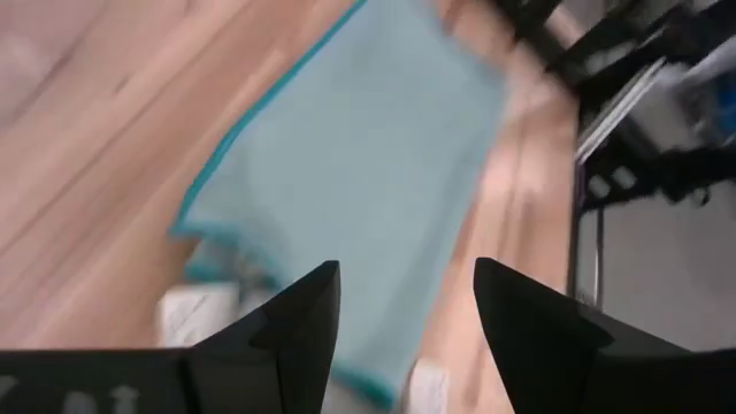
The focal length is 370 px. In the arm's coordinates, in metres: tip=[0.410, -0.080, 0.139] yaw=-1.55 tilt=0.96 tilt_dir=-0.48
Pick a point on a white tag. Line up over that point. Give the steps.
White tag: pixel (198, 306)
Going straight down, the gripper lands at: (252, 331)
Gap right in the image ≈ -0.032 m
Gap up in the image ≈ 0.010 m
Image right, in the arm's axes = (cos(yaw), sin(yaw)) = (cos(-1.55), sin(-1.55)) = (0.021, -1.000)
Image up, in the arm's axes = (-sin(yaw), cos(yaw)) = (1.000, 0.021)
Move = gap right × image right + gap up × image up = -0.032 × (0.021, -1.000) + 0.010 × (1.000, 0.021) = (0.009, 0.032) m
Target = tip + move = (0.410, -0.080) + (0.009, 0.032) = (0.419, -0.048) m
Distance to move = √(0.009² + 0.032²) = 0.033 m
Lined up before moving (within 0.02 m)? 0.033 ≥ 0.02, so no
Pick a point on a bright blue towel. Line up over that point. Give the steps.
Bright blue towel: pixel (338, 177)
Going straight down, the gripper lands at: (252, 331)
Gap right in the image ≈ 0.045 m
Gap up in the image ≈ 0.112 m
Image right, in the arm's axes = (cos(yaw), sin(yaw)) = (cos(-1.55), sin(-1.55)) = (0.021, -1.000)
Image up, in the arm's axes = (-sin(yaw), cos(yaw)) = (1.000, 0.021)
Move = gap right × image right + gap up × image up = 0.045 × (0.021, -1.000) + 0.112 × (1.000, 0.021) = (0.113, -0.043) m
Target = tip + move = (0.410, -0.080) + (0.113, -0.043) = (0.523, -0.123) m
Distance to move = √(0.113² + (-0.043)²) = 0.121 m
Lined up before moving (within 0.02 m)? 0.121 ≥ 0.02, so no
